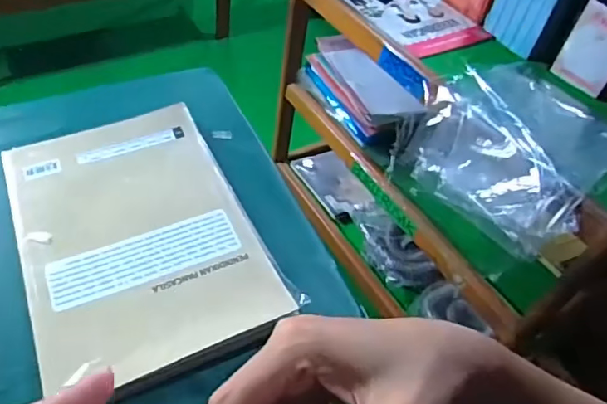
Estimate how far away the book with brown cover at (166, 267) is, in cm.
49.8
